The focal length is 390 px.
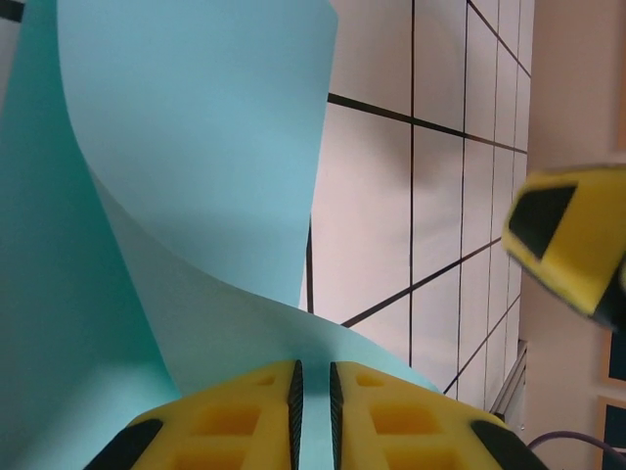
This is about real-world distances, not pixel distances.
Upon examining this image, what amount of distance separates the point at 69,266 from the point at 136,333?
2.4 centimetres

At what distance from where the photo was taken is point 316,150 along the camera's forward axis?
0.154 m

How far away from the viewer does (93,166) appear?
3.47 inches

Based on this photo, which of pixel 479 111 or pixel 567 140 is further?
pixel 567 140

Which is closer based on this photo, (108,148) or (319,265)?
(108,148)

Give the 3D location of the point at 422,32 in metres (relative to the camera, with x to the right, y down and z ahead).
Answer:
(0.066, -0.121, 0.228)

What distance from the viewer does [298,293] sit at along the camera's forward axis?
0.151 metres

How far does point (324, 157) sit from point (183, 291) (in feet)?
0.271

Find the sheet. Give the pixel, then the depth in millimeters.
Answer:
[196, 148], 110 millimeters

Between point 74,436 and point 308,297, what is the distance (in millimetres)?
89

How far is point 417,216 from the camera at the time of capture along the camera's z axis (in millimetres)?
239

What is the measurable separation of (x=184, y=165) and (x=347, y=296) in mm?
101

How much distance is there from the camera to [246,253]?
0.420 feet

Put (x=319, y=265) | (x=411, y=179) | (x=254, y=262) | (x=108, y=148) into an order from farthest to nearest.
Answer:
(x=411, y=179) > (x=319, y=265) > (x=254, y=262) > (x=108, y=148)

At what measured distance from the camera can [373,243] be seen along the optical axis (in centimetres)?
19.6

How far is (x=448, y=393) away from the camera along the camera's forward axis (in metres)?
0.314

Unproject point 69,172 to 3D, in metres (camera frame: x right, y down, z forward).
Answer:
(-0.053, -0.014, 0.084)

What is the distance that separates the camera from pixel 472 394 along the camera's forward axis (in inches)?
14.86
